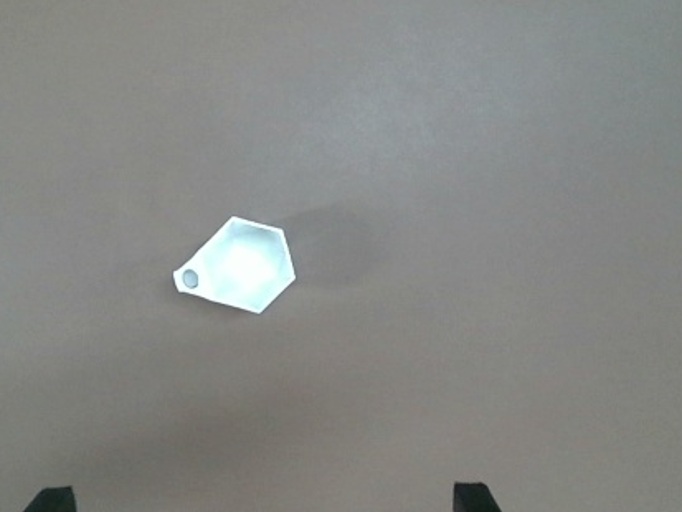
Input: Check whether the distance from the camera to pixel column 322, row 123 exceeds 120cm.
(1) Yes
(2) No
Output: (2) No
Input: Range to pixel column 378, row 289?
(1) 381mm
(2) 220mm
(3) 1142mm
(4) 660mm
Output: (4) 660mm
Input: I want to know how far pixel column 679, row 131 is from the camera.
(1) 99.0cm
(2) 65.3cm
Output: (2) 65.3cm
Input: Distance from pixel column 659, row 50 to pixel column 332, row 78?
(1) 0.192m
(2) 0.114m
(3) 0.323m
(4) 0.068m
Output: (3) 0.323m
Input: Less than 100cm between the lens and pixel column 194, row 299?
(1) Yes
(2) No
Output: (1) Yes
